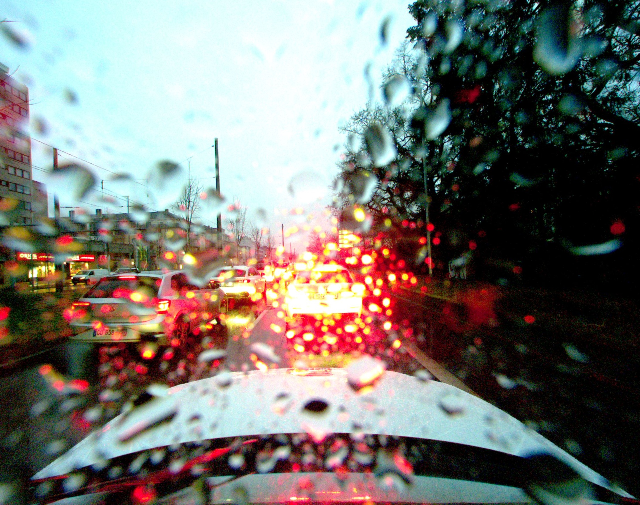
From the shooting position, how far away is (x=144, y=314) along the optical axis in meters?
4.33

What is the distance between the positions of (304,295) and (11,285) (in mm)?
40403

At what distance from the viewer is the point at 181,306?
4.77 m

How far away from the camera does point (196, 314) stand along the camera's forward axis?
17.8ft

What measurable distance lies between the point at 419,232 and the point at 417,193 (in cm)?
199

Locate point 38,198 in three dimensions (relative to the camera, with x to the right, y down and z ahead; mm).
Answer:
(-60466, -11473, 58192)

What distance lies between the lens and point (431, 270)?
577 inches

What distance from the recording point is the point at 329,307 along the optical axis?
6.17 m

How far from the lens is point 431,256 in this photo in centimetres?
1247

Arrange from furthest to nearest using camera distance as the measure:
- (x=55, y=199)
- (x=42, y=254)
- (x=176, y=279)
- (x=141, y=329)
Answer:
(x=42, y=254) > (x=55, y=199) > (x=176, y=279) > (x=141, y=329)

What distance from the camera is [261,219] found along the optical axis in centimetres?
3424

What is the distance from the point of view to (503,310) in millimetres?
6923

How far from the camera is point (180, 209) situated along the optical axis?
13973mm

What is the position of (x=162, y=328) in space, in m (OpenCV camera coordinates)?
(-2.54, 1.21, 4.41)

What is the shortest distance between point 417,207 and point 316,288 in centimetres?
1057

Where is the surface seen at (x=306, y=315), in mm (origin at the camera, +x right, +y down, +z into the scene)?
(-294, 1356, 6119)

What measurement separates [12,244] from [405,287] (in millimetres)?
41009

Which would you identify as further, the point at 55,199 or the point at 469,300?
the point at 55,199

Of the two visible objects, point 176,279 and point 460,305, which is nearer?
point 176,279

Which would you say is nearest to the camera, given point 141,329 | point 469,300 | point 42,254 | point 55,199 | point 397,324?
point 141,329

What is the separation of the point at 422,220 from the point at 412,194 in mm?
1586

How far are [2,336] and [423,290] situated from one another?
40.4ft

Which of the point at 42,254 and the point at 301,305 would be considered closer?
the point at 301,305
